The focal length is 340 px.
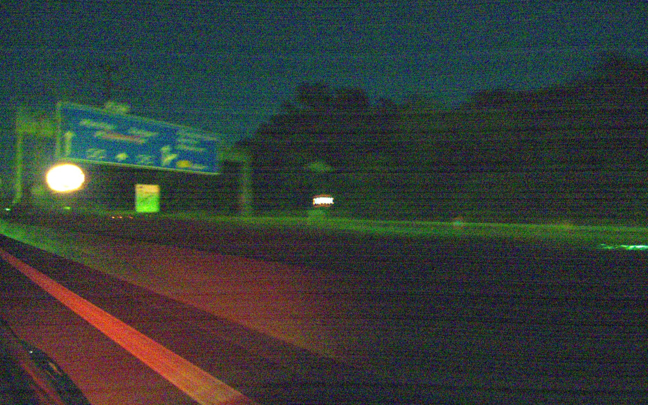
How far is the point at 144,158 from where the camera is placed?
3051cm

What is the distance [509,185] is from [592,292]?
2256 cm

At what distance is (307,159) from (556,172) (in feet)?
71.7

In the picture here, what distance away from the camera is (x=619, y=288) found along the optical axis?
2170mm

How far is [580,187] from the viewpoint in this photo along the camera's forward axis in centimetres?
2294

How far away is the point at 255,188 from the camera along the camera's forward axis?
48.1 metres

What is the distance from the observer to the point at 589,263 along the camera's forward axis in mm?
2413

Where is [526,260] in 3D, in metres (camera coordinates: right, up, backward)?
(1.59, -0.44, -2.57)

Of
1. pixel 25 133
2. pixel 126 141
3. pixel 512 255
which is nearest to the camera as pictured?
pixel 512 255

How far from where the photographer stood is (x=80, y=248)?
9.35 metres

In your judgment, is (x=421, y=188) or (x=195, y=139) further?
(x=195, y=139)

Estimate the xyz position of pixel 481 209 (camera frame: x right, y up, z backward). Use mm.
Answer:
(11879, -540, -24566)

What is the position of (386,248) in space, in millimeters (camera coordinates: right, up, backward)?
(660, -444, -3270)

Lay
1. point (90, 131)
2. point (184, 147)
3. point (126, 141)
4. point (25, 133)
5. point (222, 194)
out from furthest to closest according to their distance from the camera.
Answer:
point (222, 194) → point (184, 147) → point (126, 141) → point (90, 131) → point (25, 133)

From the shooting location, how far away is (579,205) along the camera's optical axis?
19.7m

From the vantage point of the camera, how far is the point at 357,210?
30.5 m

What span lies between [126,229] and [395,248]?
7.19m

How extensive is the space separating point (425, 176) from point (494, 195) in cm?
732

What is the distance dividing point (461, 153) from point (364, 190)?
9913mm

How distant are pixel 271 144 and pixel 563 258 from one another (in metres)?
51.5

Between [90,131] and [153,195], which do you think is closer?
[90,131]

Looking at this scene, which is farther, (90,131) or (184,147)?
(184,147)

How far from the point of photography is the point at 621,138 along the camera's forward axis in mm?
24785
